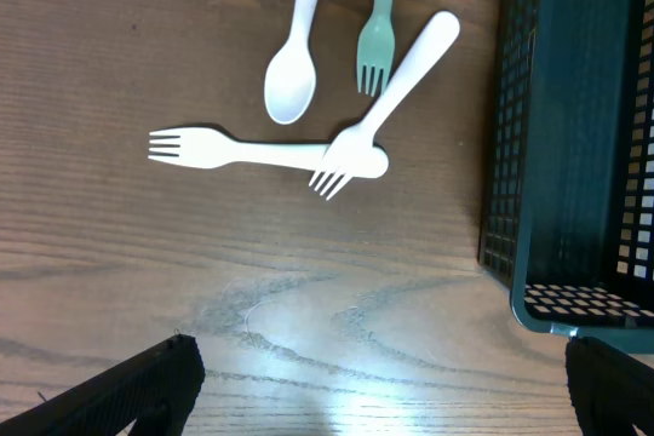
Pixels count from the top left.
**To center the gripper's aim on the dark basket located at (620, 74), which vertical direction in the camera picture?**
Up

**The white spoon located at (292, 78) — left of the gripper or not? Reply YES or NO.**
YES

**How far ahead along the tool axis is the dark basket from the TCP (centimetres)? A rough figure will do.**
25 cm

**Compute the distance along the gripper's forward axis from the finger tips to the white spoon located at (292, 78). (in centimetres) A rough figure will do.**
21 cm

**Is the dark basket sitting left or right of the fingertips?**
Right

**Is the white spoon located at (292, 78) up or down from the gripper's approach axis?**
Up

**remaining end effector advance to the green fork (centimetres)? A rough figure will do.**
23 cm

